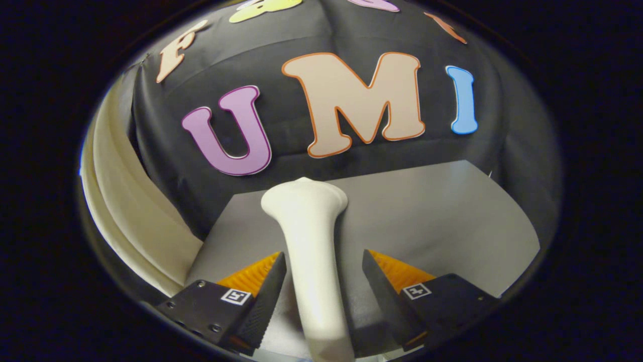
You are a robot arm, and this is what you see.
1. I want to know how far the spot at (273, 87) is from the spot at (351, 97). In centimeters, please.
18.2 cm
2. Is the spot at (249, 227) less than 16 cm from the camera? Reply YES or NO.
NO
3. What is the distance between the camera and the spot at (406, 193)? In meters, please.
0.266 m
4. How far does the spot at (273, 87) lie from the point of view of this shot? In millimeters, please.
286 mm
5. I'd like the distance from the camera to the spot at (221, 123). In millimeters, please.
337 mm
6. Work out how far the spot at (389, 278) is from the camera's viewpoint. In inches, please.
3.5 in
